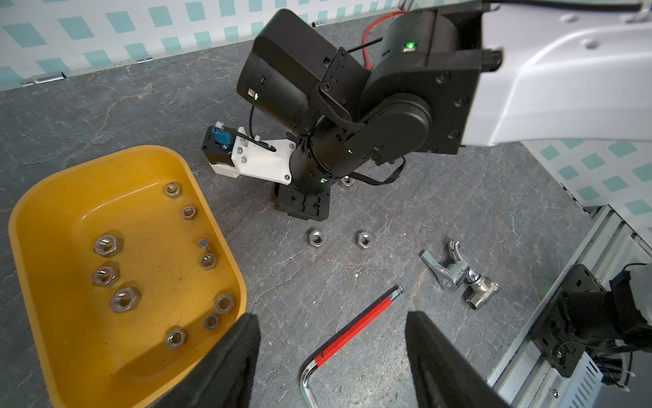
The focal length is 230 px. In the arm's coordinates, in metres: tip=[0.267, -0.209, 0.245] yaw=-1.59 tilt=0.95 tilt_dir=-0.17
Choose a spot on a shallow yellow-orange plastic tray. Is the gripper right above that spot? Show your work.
Shallow yellow-orange plastic tray: pixel (109, 363)
Going straight down, the gripper lands at: (292, 321)
Error right in the image ~ -0.194 m
Error up in the image ~ -0.036 m
Image right, in the arm's axes = (cos(yaw), sin(yaw)) = (cos(-1.59), sin(-1.59)) = (-0.019, -1.000)
Image up, in the arm's axes = (-sin(yaw), cos(yaw)) = (1.000, -0.019)
Move = error right * image right + error up * image up = -0.194 * (-0.019, -1.000) + (-0.036) * (1.000, -0.019) = (-0.032, 0.195) m
Goal = tip + move = (0.267, -0.209) + (-0.032, 0.195) = (0.235, -0.014) m
Distance to move = sqrt((-0.032)**2 + 0.195**2) = 0.198 m
Lined up (within 0.02 m)? 0.198 >= 0.02, so no
